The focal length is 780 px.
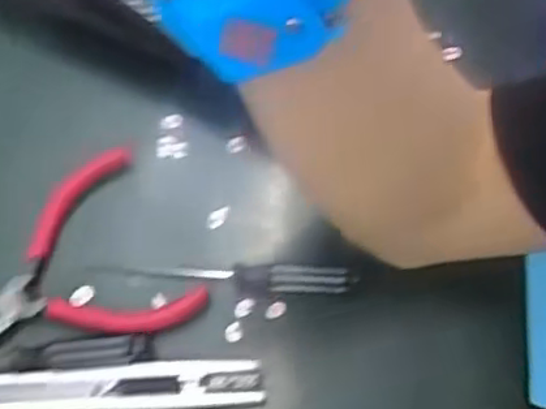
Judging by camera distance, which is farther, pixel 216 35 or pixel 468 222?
pixel 468 222

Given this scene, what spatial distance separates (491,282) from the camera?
14.46 inches

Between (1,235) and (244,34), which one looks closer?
(244,34)

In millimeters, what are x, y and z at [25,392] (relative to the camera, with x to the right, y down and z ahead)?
(-107, 81, 337)

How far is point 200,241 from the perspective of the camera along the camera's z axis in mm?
367

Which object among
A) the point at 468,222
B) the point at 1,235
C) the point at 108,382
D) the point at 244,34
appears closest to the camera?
the point at 244,34

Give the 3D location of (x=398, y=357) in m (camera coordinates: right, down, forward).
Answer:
(0.059, 0.072, 0.367)

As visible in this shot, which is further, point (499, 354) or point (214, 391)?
point (499, 354)

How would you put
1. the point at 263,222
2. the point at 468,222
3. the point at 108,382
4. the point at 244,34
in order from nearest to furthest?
1. the point at 244,34
2. the point at 468,222
3. the point at 108,382
4. the point at 263,222

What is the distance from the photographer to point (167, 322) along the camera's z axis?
1.143 ft

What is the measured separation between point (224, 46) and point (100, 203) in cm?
18.8

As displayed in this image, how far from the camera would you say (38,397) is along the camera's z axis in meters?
0.336

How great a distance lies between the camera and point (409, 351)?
36.8cm

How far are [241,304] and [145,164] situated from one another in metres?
0.086

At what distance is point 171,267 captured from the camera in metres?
0.363

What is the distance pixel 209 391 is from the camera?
0.334 metres

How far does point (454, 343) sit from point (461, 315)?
14 millimetres

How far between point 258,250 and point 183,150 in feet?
0.218

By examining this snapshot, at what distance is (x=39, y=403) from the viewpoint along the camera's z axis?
336 mm

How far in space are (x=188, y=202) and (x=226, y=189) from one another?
1.9 cm

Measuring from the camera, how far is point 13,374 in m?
0.340

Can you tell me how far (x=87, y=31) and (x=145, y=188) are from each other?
0.087 meters

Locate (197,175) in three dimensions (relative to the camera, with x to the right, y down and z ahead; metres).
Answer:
(-0.037, -0.014, 0.383)
